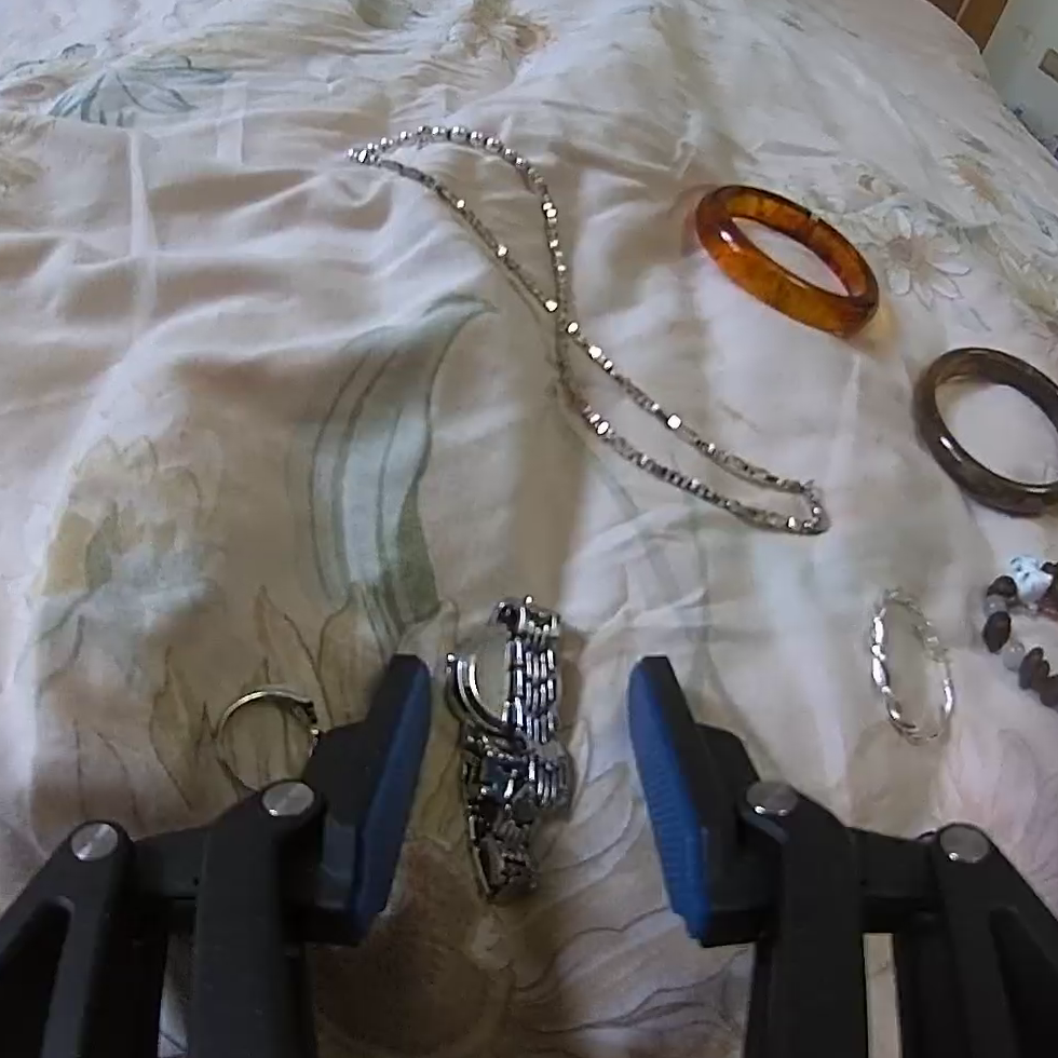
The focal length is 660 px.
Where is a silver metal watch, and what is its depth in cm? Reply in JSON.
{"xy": [510, 743], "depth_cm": 11.2}
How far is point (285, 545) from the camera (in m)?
0.114
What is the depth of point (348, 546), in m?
0.121
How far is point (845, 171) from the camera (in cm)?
28.1
